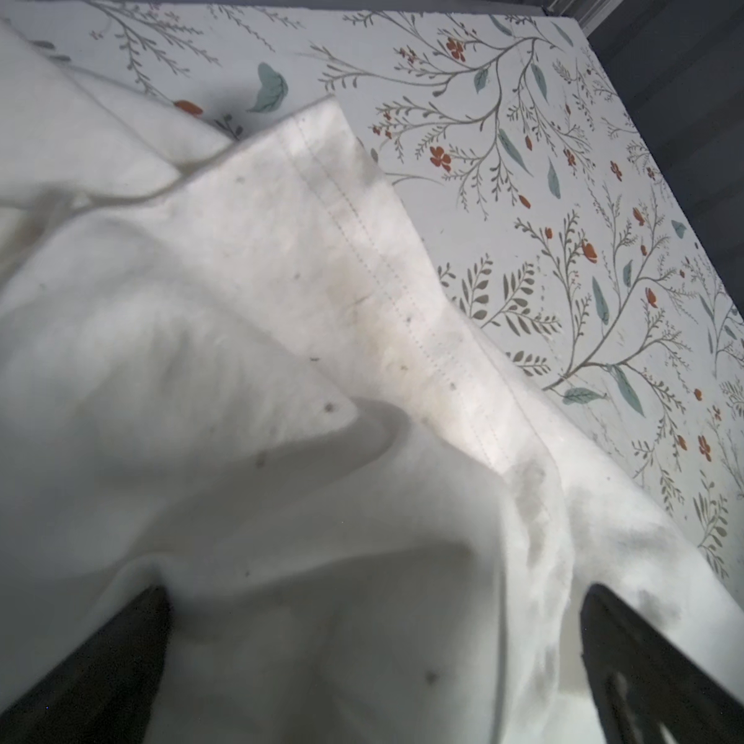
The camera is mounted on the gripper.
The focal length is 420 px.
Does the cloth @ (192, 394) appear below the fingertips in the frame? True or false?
False.
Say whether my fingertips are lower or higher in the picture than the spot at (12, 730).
Higher.
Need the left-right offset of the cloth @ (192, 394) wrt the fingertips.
Left: 42 mm.
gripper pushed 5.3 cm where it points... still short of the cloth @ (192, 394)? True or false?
False.
